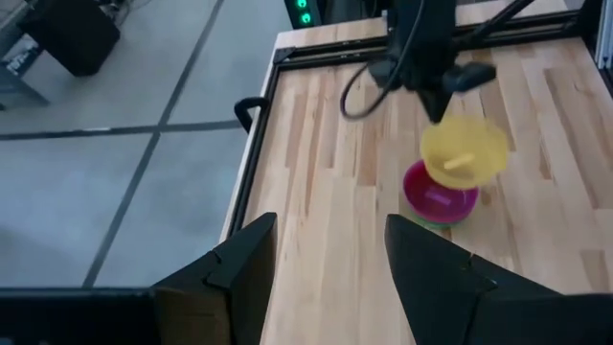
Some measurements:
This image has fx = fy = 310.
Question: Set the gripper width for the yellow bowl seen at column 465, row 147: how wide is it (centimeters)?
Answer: 12.8 cm, roughly.

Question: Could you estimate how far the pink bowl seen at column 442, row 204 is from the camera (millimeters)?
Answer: That's 563 mm.

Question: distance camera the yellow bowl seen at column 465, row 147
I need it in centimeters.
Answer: It's 48.3 cm away.

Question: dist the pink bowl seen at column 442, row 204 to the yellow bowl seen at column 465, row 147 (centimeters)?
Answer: Straight line: 12.6 cm.

